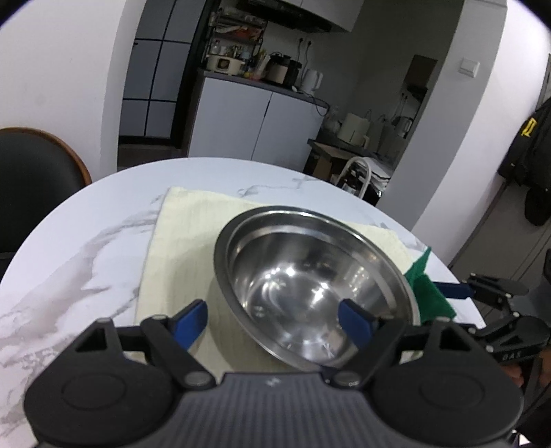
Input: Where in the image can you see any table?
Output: (86, 258)
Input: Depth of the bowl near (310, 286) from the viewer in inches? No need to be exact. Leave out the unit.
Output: 8
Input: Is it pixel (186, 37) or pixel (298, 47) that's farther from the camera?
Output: pixel (298, 47)
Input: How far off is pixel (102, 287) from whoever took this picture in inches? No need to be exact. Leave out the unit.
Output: 6
